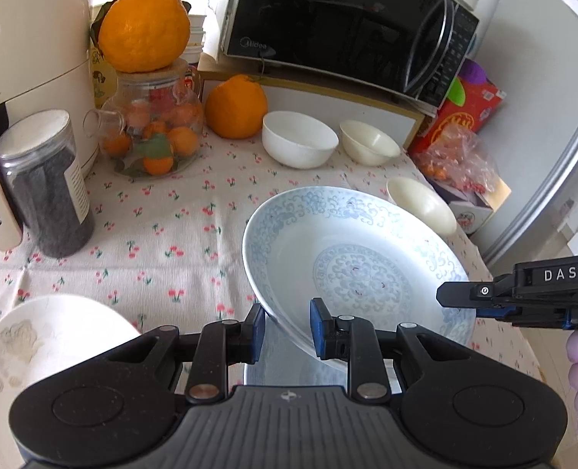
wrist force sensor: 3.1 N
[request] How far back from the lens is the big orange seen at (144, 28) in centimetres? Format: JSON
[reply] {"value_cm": 18.1}
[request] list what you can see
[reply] There are plates, white cups, oranges, a clear jar, a dark jar, a microwave and black gripper parts on or around a patterned tabletop.
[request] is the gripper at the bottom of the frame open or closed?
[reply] It's open, with its black fingers apart.
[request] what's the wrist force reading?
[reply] 3.1 N
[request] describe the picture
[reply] A tilted plate with a blue pattern is near black gripper fingers over a floral tabletop, with cups, fruit, jars and a microwave behind it.
